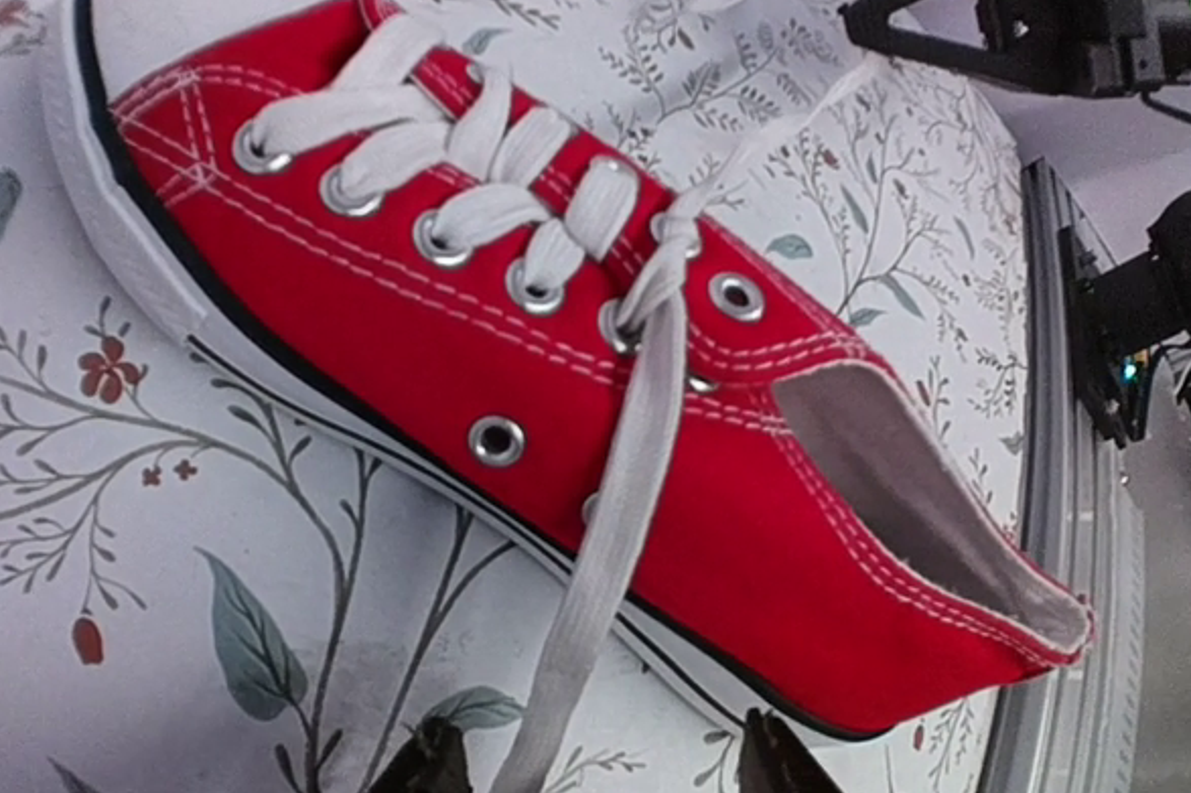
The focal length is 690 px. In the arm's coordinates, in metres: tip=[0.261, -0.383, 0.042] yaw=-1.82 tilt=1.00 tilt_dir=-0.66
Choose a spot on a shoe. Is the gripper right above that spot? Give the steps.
Shoe: pixel (571, 370)
Where the gripper would land: (501, 734)
Offset right in the picture ~ -0.014 m (measured parallel to the ground, though from here the point appears right of the landing spot)
Offset up in the picture ~ 0.053 m
Picture right, in the arm's axes = (cos(yaw), sin(yaw)) = (cos(-1.82), sin(-1.82)) = (-0.247, -0.969)
Picture up, in the arm's axes = (-sin(yaw), cos(yaw)) = (0.969, -0.247)
Move = offset right * picture right + offset up * picture up = -0.014 * (-0.247, -0.969) + 0.053 * (0.969, -0.247) = (0.055, 0.000) m
New position = tip + move = (0.261, -0.383) + (0.055, 0.000) = (0.316, -0.383) m
Length of the move = sqrt(0.055**2 + 0.000**2) = 0.055 m
Lined up (within 0.02 m)? 0.055 >= 0.02, so no
